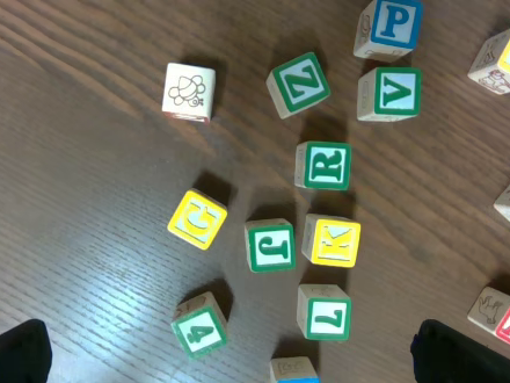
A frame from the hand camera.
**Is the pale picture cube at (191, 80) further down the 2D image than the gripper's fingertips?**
No

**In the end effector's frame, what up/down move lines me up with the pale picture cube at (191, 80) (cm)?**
Up 4.1 cm

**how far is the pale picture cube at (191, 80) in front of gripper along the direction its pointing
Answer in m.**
0.176 m

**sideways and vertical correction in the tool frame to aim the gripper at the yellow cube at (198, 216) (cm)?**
Left 1.9 cm and down 4.0 cm

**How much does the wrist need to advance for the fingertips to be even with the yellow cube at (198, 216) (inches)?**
5.8 in

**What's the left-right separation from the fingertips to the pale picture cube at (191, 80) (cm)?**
Left 2.3 cm

